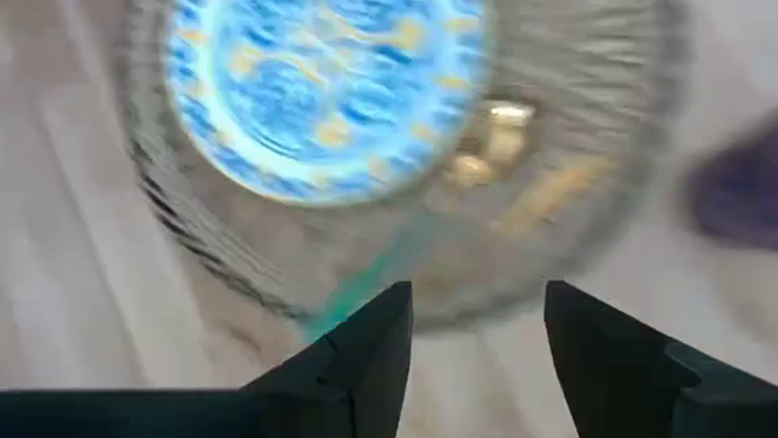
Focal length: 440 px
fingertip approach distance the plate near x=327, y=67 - 0.201 meters.
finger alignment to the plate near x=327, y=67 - 0.082 meters left; 0.049 meters up.
